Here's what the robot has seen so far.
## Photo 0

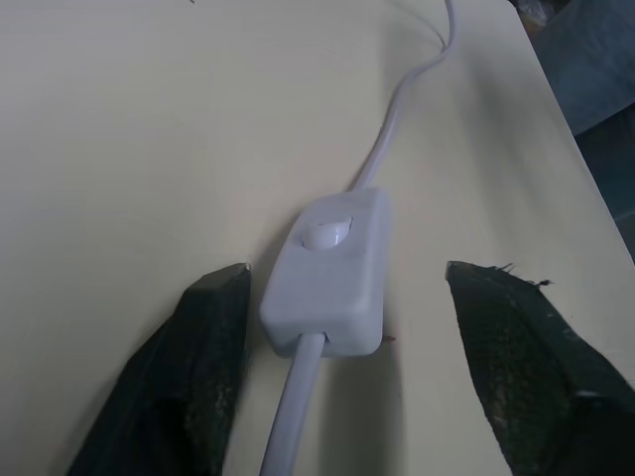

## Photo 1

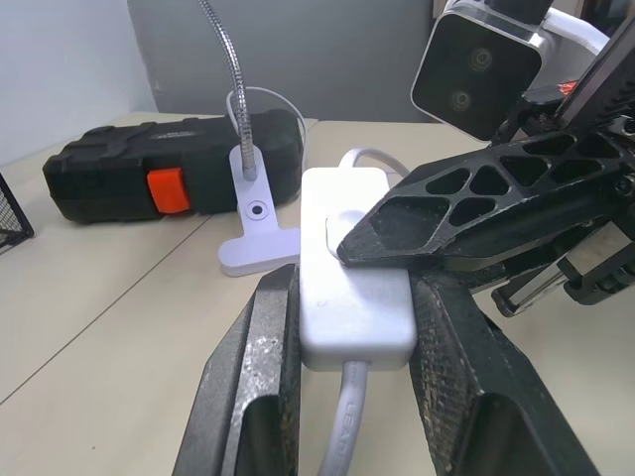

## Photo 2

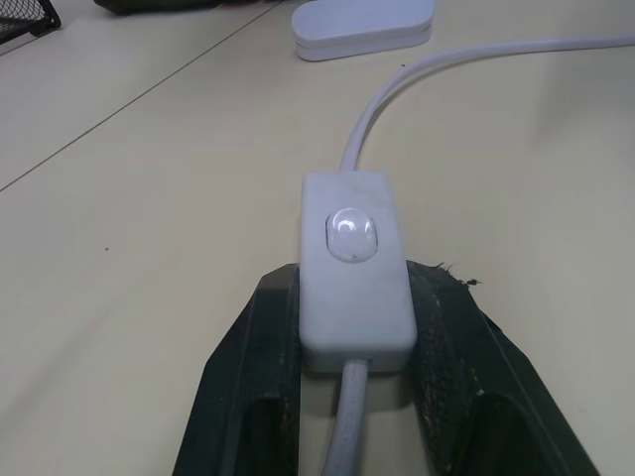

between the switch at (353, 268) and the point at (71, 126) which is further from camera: The point at (71, 126).
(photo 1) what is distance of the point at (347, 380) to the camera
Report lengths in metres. Approximately 0.077 meters.
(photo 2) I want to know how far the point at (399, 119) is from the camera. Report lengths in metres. Approximately 0.156 meters.
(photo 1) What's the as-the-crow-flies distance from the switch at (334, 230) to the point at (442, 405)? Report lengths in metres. Approximately 0.043 meters.
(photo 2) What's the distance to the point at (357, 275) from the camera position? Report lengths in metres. Approximately 0.086 meters.
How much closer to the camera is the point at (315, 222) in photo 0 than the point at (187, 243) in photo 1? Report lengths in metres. 0.235 meters.
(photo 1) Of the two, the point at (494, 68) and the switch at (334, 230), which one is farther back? The point at (494, 68).
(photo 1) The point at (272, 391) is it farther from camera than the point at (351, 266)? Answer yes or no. No.
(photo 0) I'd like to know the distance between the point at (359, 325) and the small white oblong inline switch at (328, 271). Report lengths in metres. Approximately 0.015 meters.
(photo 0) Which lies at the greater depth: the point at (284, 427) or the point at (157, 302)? The point at (157, 302).
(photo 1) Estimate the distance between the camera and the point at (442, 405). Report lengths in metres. Approximately 0.066 meters.
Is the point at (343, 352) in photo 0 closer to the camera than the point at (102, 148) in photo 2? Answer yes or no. Yes.
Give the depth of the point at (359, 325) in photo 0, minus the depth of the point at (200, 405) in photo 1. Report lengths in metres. 0.020 meters.
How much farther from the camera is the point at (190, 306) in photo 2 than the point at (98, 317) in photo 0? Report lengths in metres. 0.020 meters.
